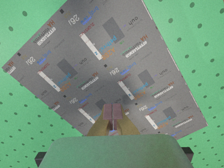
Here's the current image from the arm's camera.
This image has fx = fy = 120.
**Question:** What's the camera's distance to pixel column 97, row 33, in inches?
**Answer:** I'd estimate 4.7 in.

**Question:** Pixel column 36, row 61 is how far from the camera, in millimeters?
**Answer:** Pixel column 36, row 61 sits about 130 mm away.

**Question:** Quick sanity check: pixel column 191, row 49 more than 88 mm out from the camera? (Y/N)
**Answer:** Y

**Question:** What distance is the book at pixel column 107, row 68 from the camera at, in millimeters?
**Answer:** Estimated at 135 mm.

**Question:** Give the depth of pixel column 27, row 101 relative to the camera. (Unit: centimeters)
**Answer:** Roughly 19.3 cm.

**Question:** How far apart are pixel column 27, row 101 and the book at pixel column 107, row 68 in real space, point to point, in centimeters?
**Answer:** Just about 15.3 cm.

